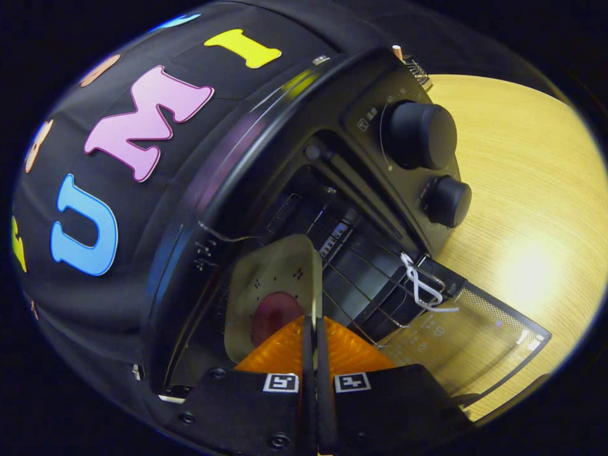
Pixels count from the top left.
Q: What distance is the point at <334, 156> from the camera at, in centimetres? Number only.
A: 7.6
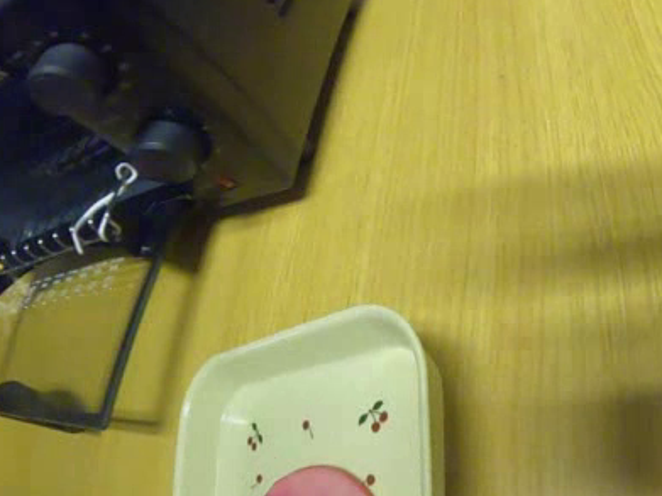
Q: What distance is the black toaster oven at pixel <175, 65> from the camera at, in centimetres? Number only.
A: 22.7
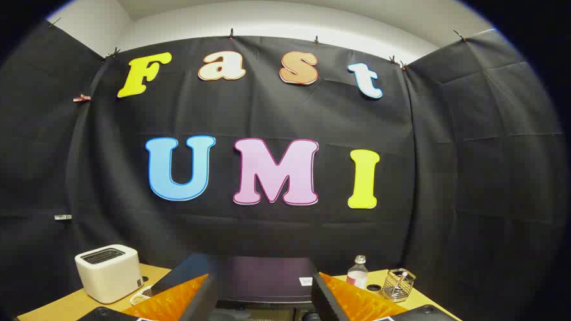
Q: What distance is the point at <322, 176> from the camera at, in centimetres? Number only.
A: 90.4
